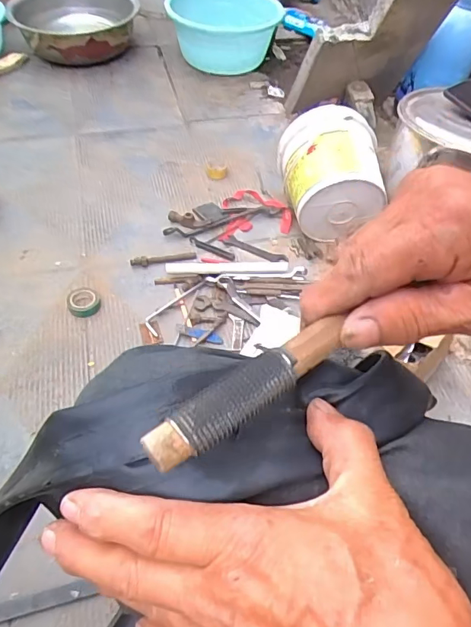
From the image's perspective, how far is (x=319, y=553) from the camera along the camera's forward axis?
0.161 metres

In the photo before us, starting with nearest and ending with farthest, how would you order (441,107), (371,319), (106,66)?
1. (371,319)
2. (441,107)
3. (106,66)

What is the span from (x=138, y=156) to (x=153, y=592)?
41.82 inches

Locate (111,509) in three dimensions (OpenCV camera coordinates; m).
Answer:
(-0.048, 0.076, 0.183)

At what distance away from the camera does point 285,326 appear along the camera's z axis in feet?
2.582

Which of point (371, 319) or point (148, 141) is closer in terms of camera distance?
point (371, 319)

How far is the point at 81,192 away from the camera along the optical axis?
1.019m

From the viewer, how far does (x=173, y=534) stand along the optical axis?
0.173 m

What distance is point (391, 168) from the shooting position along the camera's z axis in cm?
91.9

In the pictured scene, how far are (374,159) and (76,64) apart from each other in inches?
34.43

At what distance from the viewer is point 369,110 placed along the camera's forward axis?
1200mm

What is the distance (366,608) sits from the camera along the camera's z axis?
5.94 inches

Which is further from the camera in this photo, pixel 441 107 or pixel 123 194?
pixel 123 194

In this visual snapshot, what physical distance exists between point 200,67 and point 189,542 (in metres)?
1.430

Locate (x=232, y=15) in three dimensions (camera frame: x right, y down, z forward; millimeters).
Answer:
(-7, -817, 1290)

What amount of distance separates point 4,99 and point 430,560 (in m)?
1.321

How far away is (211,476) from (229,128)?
3.851 ft

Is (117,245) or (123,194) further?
(123,194)

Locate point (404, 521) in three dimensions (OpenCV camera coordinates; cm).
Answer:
(6.2, 7.7, 17.4)

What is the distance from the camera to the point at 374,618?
0.491 ft

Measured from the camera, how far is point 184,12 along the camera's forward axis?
1.221m

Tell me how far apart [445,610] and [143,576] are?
0.106 m

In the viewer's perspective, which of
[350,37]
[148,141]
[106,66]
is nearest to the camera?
[350,37]
